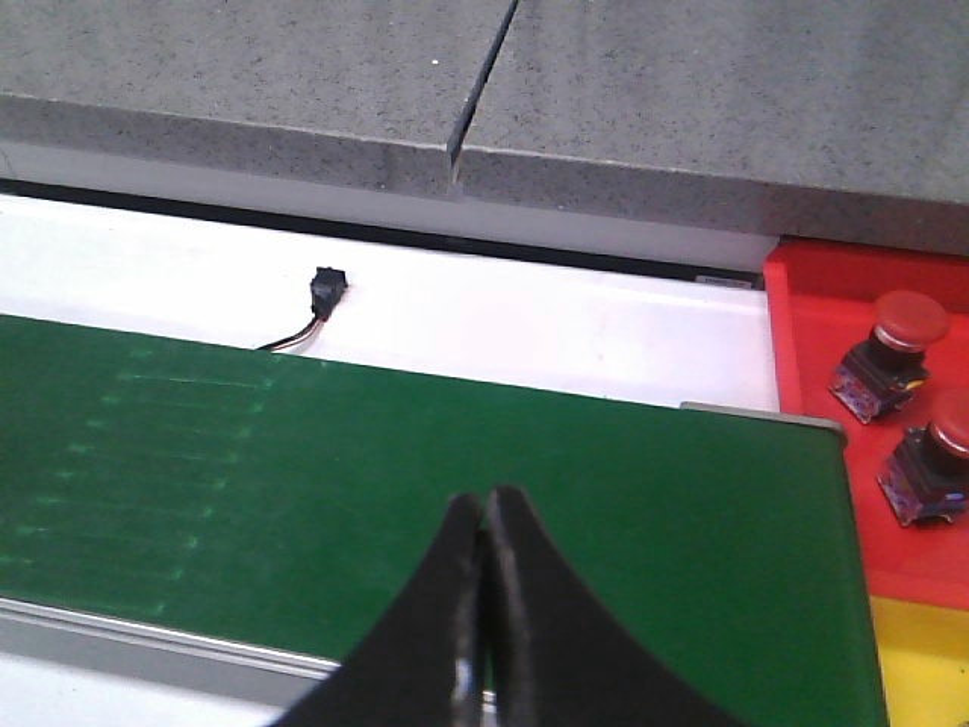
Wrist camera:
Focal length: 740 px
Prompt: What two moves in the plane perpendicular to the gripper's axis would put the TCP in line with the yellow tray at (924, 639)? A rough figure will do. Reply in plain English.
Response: The planar move that aligns the end effector with the yellow tray is 20 cm to the right and 18 cm down.

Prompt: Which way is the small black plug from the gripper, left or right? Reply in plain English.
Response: Relative to my fingers, the small black plug is on my left.

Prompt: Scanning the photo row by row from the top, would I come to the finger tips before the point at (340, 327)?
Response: No.

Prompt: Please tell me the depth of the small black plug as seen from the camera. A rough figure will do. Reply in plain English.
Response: The depth at the small black plug is 52 cm.

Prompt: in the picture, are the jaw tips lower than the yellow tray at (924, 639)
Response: No.

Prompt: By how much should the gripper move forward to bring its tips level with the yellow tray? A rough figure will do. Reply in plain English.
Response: To be level with the yellow tray, the gripper must still advance 19 cm.

